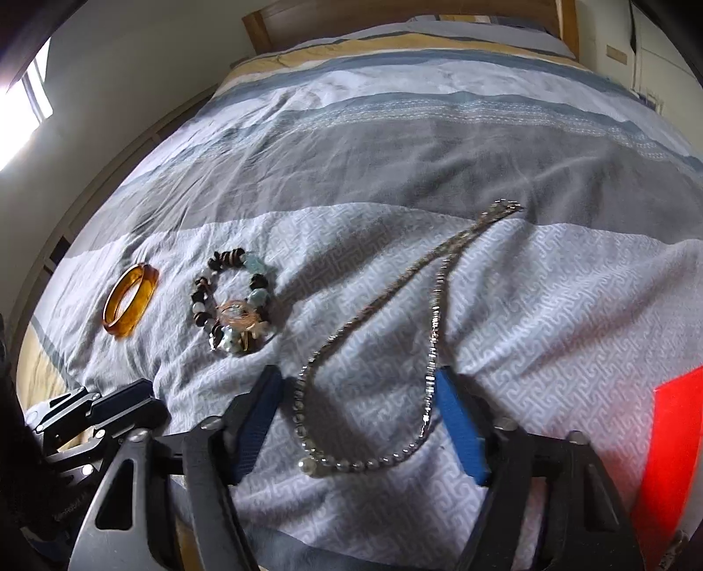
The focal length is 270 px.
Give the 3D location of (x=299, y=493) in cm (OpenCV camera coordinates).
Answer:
(-2.3, 7.8, 8.6)

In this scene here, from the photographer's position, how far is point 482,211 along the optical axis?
0.143 meters

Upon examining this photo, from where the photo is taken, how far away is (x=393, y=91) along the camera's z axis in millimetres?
304

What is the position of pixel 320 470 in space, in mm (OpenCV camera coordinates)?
(-15, 68, 92)

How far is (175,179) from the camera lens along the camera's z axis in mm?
315

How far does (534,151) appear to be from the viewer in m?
0.164

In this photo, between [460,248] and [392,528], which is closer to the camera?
[392,528]

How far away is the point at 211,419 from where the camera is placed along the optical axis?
73mm

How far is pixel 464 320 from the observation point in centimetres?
11.4

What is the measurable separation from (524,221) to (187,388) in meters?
0.212

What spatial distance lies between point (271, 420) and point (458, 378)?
75 millimetres

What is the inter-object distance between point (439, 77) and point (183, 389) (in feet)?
1.721

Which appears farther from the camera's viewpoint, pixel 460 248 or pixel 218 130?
pixel 218 130

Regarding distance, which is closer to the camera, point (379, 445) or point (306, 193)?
point (379, 445)

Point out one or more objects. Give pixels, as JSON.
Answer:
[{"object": "red box", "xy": [668, 444]}, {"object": "silver chain necklace", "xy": [374, 360]}]

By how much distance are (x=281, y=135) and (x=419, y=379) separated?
30.8cm

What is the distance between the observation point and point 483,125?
7.87 inches

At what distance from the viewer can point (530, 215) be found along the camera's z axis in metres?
0.133
